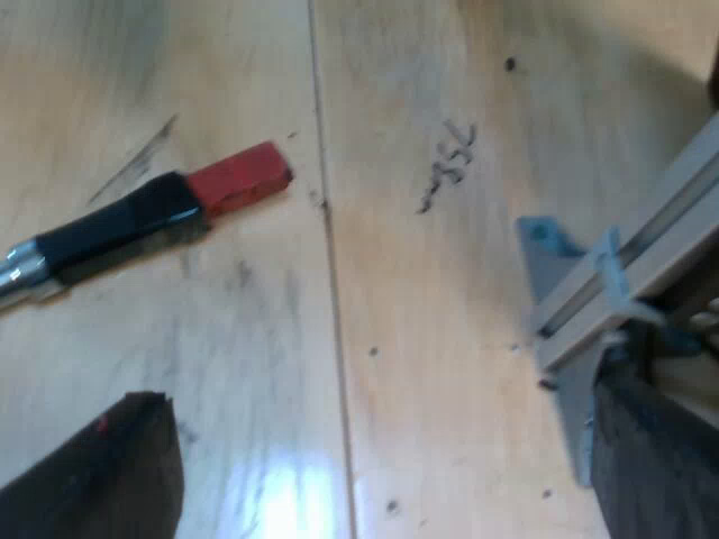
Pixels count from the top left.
Q1. Give me the direct distance from the wooden desk located at (472, 337) to the holder located at (135, 225). Measure in millimeters. Roughly is fine. Format: JSON
A1. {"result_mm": 164}

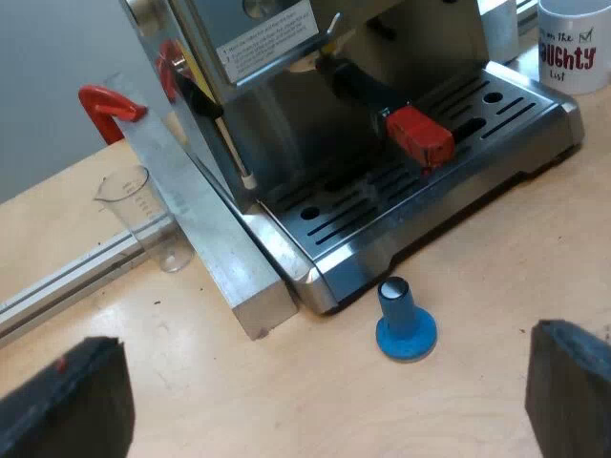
Q2. Give me the direct distance from the drip tray located at (458, 181) to the bench located at (286, 401). Measure in millimeters. Roughly is fine. Format: JSON
A2. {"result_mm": 244}

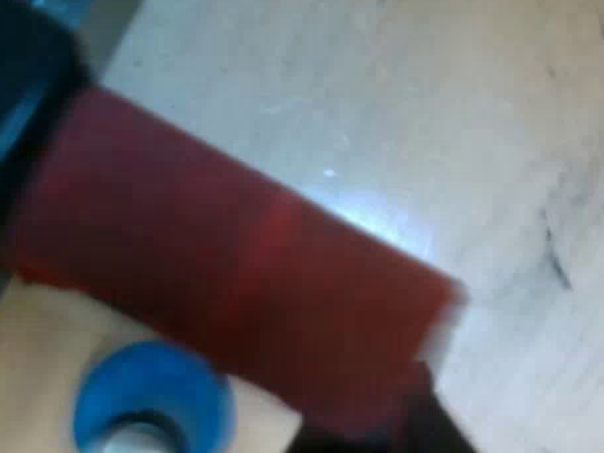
Q3. Give me the direct distance from the blue tamper located at (154, 425) to pixel (500, 314). Measure in millimeters. Roughly is fine. Format: JSON
A3. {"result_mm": 128}

